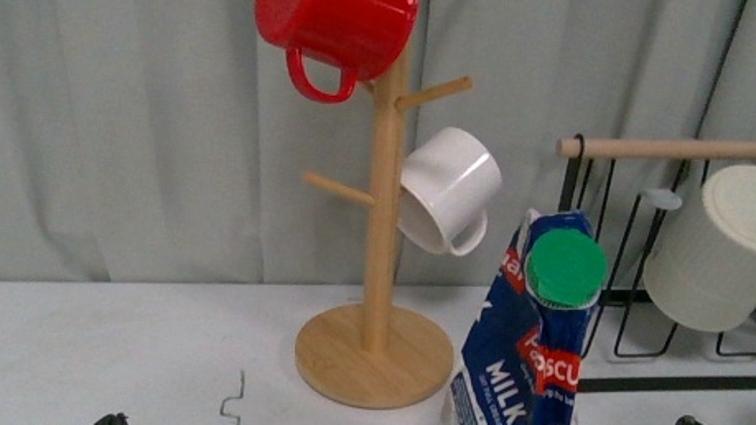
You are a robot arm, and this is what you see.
Turned upside down by a half turn, would the image show the green cap at (567, 261) in its right half? -> no
In a horizontally flipped copy of this photo, which side would the green cap at (567, 261) be on compared with the wooden mug tree, left or right? -> left
Which of the wooden mug tree or the white cup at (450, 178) has the larger y coordinate if y increases downward in the image? -> the wooden mug tree
